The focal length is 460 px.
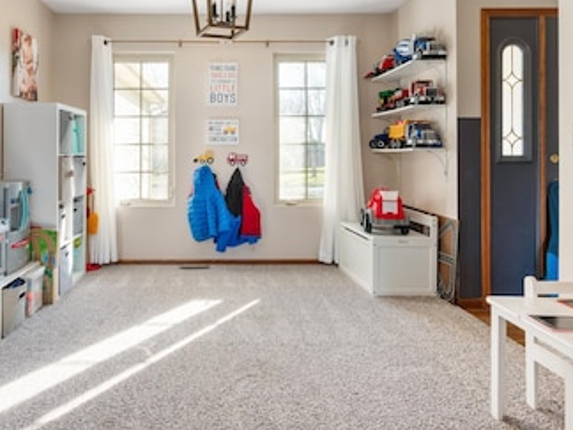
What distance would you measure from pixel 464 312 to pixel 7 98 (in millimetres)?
3870

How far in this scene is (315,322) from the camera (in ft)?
10.9

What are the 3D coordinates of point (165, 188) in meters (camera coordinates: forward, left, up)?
(4.73, 1.30, 0.29)

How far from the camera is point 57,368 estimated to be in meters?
2.45

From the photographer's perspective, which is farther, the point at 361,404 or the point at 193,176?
the point at 193,176

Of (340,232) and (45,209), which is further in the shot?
(340,232)

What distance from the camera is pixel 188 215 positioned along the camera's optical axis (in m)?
4.65

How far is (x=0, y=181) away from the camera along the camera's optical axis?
3.13 meters

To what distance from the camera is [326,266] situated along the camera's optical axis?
488 cm

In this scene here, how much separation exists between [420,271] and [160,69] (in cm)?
313

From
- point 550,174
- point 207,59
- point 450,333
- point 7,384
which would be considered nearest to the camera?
point 7,384

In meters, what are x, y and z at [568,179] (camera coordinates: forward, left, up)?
(2.65, -1.45, 0.21)

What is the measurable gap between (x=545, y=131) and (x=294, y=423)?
118 inches

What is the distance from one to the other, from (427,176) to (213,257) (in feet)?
7.28

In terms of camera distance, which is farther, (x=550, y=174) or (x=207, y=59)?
(x=207, y=59)

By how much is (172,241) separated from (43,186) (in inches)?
64.9

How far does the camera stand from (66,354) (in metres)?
2.62

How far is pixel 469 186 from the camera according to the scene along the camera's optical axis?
12.7 ft

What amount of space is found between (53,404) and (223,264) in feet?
8.95

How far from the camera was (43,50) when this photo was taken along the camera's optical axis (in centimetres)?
405

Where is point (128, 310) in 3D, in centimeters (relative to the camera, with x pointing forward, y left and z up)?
(337, 118, -69)

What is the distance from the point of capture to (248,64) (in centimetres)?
465

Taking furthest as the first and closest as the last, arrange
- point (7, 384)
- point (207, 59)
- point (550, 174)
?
1. point (207, 59)
2. point (550, 174)
3. point (7, 384)
